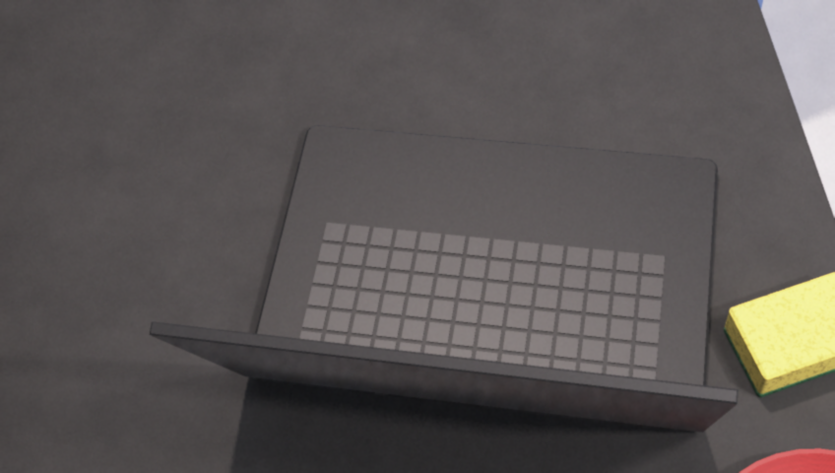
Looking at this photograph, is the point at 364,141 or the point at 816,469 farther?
the point at 364,141

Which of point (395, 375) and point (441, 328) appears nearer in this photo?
point (395, 375)

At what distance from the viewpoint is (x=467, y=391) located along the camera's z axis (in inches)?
31.07

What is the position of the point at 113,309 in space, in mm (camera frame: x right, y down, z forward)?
(-238, 58, 954)

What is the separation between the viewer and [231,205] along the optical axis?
3.255 feet

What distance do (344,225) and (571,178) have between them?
183 mm

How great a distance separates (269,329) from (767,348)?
0.363 metres

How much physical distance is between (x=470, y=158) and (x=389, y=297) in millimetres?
139

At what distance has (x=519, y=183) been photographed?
96.3cm

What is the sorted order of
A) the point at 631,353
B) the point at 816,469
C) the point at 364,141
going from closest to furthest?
the point at 816,469 → the point at 631,353 → the point at 364,141

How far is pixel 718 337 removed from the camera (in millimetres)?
895

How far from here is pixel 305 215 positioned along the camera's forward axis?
3.172 ft

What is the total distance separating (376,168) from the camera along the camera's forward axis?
98.3cm

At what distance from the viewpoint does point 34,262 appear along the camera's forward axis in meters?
0.982

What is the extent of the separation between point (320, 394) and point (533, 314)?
0.169 m

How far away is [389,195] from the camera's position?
3.178ft

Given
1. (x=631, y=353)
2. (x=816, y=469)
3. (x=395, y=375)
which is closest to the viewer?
(x=395, y=375)

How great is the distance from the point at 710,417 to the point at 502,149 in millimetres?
319

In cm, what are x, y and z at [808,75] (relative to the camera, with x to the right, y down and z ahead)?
(66.8, -27.5, 207.8)

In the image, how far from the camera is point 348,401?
89.7 cm

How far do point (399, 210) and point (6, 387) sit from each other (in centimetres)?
33.0

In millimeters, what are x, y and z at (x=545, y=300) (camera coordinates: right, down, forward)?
(95, 47, 909)
